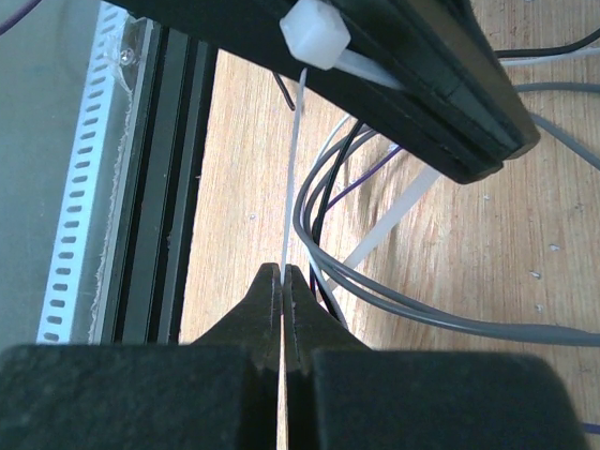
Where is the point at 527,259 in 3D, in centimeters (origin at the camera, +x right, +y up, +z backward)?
(8.1, -1.2, -14.9)

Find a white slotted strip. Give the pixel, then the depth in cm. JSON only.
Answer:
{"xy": [79, 211], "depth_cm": 29.2}

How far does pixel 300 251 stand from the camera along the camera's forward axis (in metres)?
0.19

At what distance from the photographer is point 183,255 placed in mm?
237

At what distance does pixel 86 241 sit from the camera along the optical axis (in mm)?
280

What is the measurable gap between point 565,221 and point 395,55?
0.363 feet

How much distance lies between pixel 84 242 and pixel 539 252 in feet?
0.87

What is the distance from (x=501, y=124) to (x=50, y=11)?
1.486ft

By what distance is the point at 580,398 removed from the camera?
13.4cm

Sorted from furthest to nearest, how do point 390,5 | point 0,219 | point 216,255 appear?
point 0,219 > point 216,255 > point 390,5

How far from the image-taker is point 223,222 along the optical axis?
226mm

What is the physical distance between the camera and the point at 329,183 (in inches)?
6.99

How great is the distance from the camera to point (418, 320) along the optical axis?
15.6cm

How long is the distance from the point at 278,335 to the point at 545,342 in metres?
0.10

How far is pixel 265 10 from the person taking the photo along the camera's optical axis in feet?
0.22

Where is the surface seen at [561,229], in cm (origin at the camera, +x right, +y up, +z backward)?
(9.1, -0.2, -14.6)

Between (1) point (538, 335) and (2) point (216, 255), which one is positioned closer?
(1) point (538, 335)

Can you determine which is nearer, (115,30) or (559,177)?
(559,177)
